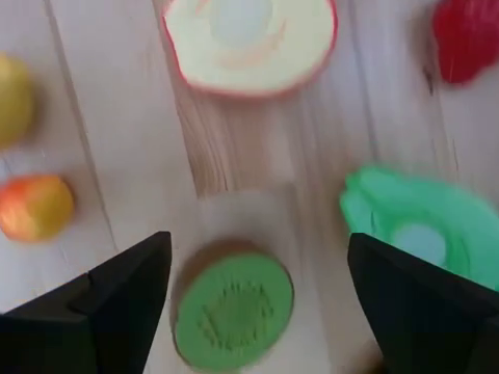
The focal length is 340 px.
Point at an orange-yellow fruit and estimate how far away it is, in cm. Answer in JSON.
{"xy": [31, 201], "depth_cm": 13.3}
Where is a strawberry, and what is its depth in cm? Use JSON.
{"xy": [483, 29], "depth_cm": 10.5}
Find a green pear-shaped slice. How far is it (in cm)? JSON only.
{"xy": [419, 213], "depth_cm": 11.6}
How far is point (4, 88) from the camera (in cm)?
12.5
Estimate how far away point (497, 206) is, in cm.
13.6
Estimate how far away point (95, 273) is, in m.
0.074
